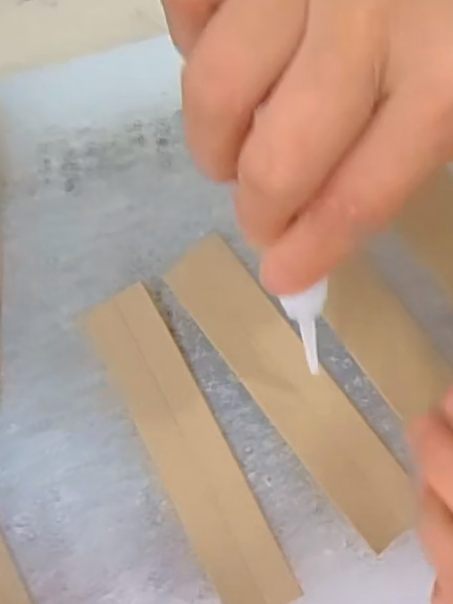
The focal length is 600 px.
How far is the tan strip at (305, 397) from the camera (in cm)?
22.0
